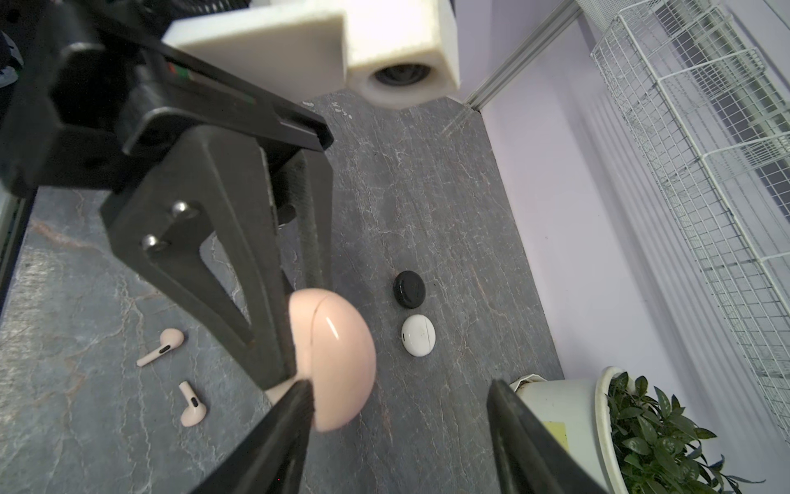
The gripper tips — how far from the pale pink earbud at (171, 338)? 0.234 metres
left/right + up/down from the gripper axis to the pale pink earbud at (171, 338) left 0.190 metres; down 0.083 metres
